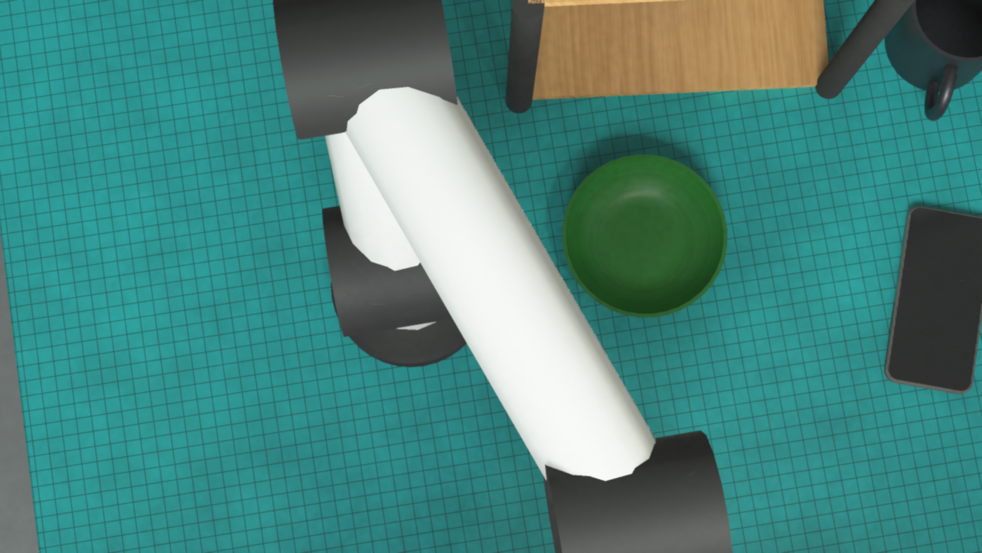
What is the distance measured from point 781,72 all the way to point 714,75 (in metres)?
0.054

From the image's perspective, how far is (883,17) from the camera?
1179 millimetres

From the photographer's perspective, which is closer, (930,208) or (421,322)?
(421,322)

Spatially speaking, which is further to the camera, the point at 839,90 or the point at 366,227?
the point at 839,90

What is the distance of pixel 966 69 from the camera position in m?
1.325

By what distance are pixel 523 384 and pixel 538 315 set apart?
4.3cm

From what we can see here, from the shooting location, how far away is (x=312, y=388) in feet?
4.420

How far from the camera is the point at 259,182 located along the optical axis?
137.2 cm

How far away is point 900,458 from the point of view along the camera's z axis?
52.88 inches

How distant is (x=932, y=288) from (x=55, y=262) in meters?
0.691

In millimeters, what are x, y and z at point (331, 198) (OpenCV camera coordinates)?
(-127, -62, 1371)

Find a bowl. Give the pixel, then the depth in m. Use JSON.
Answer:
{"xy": [644, 236], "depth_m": 1.364}

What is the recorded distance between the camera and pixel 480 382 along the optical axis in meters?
1.349

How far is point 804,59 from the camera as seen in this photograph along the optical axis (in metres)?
1.384

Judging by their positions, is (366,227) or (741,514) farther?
(741,514)

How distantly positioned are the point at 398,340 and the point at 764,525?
1.042 feet

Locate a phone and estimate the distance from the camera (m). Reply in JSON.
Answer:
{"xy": [937, 302], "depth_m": 1.354}

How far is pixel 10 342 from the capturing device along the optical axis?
203.3 cm

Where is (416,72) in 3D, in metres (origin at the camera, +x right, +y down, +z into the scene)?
(-0.045, -0.122, 1.034)
